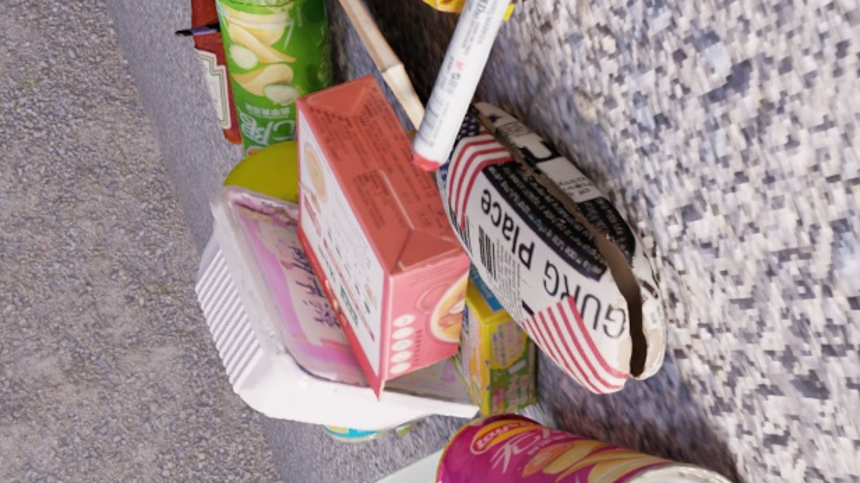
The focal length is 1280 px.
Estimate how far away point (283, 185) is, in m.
0.820
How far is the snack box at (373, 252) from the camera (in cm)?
64.3
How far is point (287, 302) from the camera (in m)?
0.705
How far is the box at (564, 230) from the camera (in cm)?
50.6
